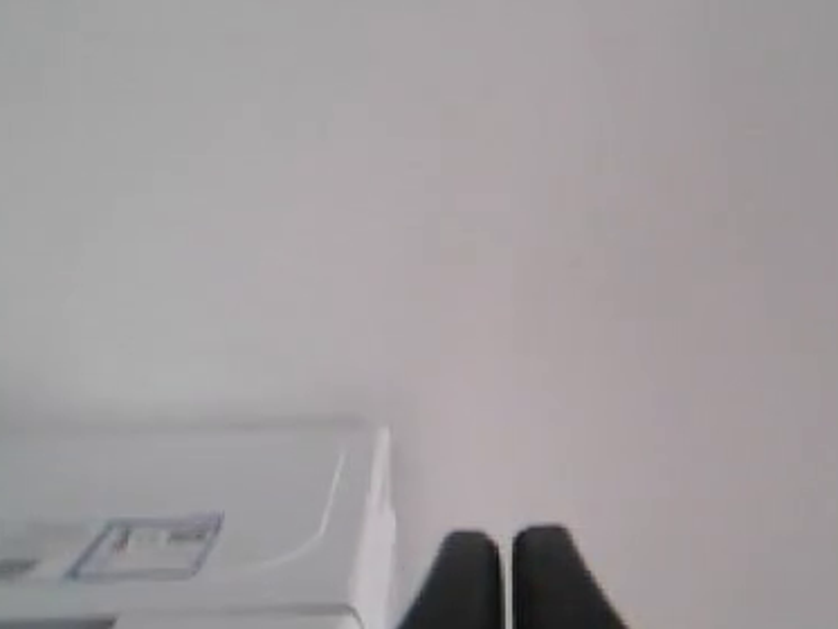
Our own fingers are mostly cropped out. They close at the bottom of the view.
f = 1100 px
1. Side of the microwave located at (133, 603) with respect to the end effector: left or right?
Left
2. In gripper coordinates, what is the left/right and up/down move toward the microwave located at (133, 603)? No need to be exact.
12 cm left, then 16 cm down
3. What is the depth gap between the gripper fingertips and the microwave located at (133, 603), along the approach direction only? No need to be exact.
Around 22 cm
